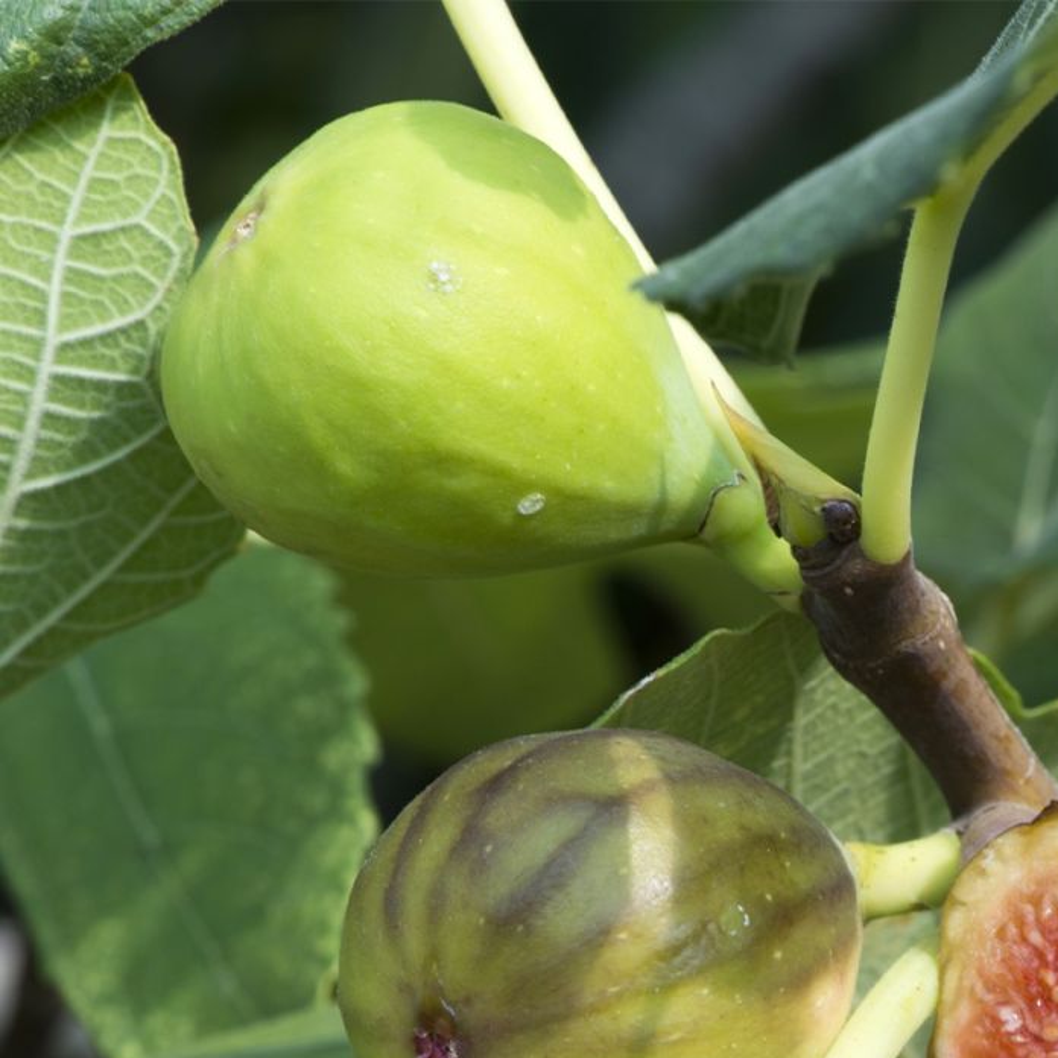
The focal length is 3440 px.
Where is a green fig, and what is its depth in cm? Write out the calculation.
Location: (438, 361)
Endpoints: (199, 266), (760, 496)
Apparent size = sqrt((760 - 199)^2 + (496 - 266)^2) = 606 px
True size: about 4.9 cm
Depth = focal length * true size / apparent size = 3440 * 4.9 / 606 = 27.8 cm
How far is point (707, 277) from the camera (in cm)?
25.8
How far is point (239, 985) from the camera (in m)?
0.43
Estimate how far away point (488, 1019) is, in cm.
28.2
